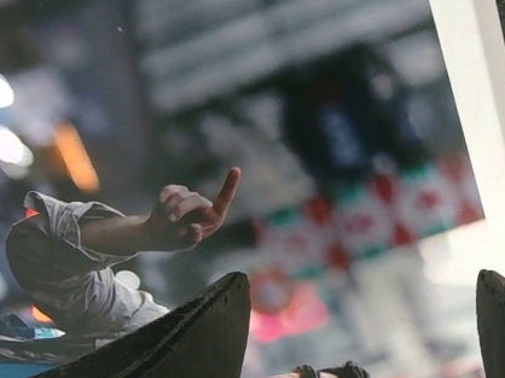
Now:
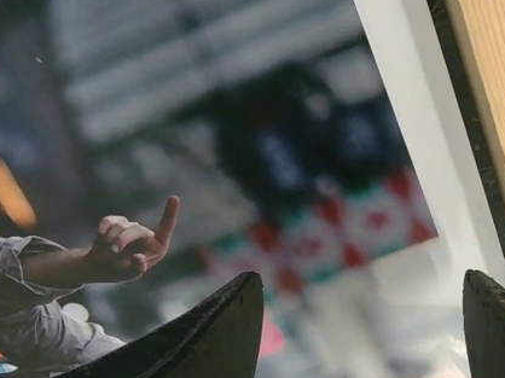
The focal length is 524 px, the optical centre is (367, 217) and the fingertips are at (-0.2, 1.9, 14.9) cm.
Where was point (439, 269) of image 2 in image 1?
[483, 251]
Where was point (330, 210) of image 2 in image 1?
[384, 188]
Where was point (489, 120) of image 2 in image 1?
out of view
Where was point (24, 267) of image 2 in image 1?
[83, 233]
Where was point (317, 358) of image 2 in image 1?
[357, 335]
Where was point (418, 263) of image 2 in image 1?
[464, 245]
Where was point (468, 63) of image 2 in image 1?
out of view
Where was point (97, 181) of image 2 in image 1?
[162, 150]
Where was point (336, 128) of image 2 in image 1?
[397, 108]
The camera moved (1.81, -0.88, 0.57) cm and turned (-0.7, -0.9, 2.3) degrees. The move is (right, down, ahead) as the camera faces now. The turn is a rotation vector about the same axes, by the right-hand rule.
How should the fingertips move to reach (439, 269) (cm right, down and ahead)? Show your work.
Match in image 1: (483, 251)
Lens distortion: small
Corrected for the turn = (483, 251) rotated by (0.7, 0.9, -2.3) degrees = (493, 240)
Shift in x = 493 − 439 = 54 px
Pixels from centre = 493 − 367 = 126 px
Depth = (focal length × move right − pixels from centre × move ahead) / shift = (524 × 1.81 − 126 × 0.57) / 54 = (948.44 − 71.82) / 54 = 876.62 / 54 = 16.2 cm
Right of the camera = (x − centre x) × depth / focal length = (439 − 367) × 16.2 / 524 = 2.2 cm
Down from the camera = (y − centre y) × depth / focal length = (269 − 217) × 16.2 / 524 = 1.6 cm
Offset = (right, down, depth) − fingertips = (2.2, 1.6, 16.2) − (-0.2, 1.9, 14.9) = (2.4, -0.3, 1.3) cm
Between the fingers? maybe
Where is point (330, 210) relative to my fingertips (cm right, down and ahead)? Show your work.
Match in image 1: (384, 188)
Lens distortion: small
Corrected for the turn = (384, 188) rotated by (0.7, 0.9, -2.3) degrees = (391, 181)
Shift in x = 391 − 330 = 61 px
Pixels from centre = 391 − 367 = 24 px
Depth = (focal length × move right − pixels from centre × move ahead) / shift = (524 × 1.81 − 24 × 0.57) / 61 = (948.44 − 13.68) / 61 = 934.76 / 61 = 15.3 cm
Right of the camera = (x − centre x) × depth / focal length = (330 − 367) × 15.3 / 524 = -1.1 cm
Down from the camera = (y − centre y) × depth / focal length = (210 − 217) × 15.3 / 524 = -0.2 cm
Offset = (right, down, depth) − fingertips = (-1.1, -0.2, 15.3) − (-0.2, 1.9, 14.9) = (-0.9, -2.1, 0.4) cm
Between the fingers? no
